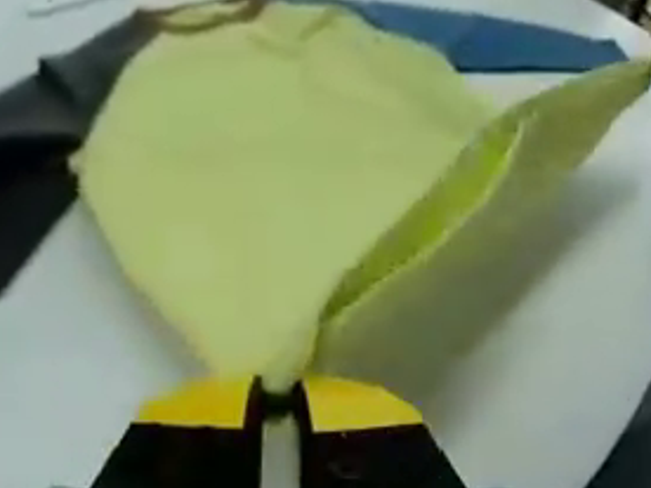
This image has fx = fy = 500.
### From the camera, how far is the shirt at (279, 163)?
A: 28.9 cm B: 16.5 cm C: 50.7 cm D: 88.7 cm
A

### Is the spot at pixel (607, 467) nearer the camera than the spot at pixel (392, 90) is?
A: Yes B: No
A

### What's the distance to the spot at pixel (345, 90) from the camera position?
A: 34.7 cm B: 21.8 cm
A

### Calculate the distance from the shirt at (279, 163) to the spot at pixel (392, 90).
A: 12.1 cm B: 17.1 cm C: 24.1 cm
A

### Which object lies further away from the lens, the spot at pixel (79, 135) or the spot at pixel (140, 456)?
A: the spot at pixel (140, 456) B: the spot at pixel (79, 135)
B

### i need the depth for the spot at pixel (64, 161)
A: 12.8 cm B: 27.5 cm
B

